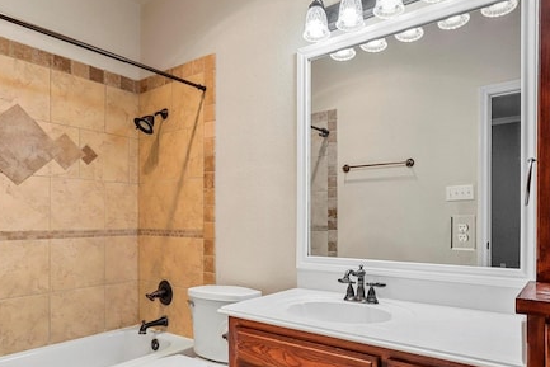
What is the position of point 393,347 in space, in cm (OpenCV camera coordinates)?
(32, 44, 99)

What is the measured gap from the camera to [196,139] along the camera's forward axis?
2436 mm

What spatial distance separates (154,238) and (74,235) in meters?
0.46

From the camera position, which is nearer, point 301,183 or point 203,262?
point 301,183

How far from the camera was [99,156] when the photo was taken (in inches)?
103

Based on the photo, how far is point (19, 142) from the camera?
7.55ft

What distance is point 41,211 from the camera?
236cm

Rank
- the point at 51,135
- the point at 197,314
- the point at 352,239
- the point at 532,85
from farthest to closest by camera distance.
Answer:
1. the point at 51,135
2. the point at 197,314
3. the point at 352,239
4. the point at 532,85

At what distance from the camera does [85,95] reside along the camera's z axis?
259 cm

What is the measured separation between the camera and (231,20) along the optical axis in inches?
89.7

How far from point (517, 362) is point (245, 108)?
5.67ft

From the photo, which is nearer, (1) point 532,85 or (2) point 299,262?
(1) point 532,85

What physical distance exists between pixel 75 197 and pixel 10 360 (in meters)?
0.95

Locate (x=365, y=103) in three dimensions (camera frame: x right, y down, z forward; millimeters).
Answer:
(401, -348, 1706)

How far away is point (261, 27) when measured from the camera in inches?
83.2

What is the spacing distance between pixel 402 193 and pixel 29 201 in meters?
2.05

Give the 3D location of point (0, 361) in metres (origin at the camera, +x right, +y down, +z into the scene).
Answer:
(-1.44, 0.94, 2.10)

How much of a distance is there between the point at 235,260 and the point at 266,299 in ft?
2.05

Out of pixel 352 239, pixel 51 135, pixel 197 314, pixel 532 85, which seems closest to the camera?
pixel 532 85

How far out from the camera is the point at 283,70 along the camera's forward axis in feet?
6.53

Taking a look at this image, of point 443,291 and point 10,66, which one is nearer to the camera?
point 443,291

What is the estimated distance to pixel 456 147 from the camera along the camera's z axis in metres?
1.43

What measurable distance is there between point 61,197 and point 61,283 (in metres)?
0.52
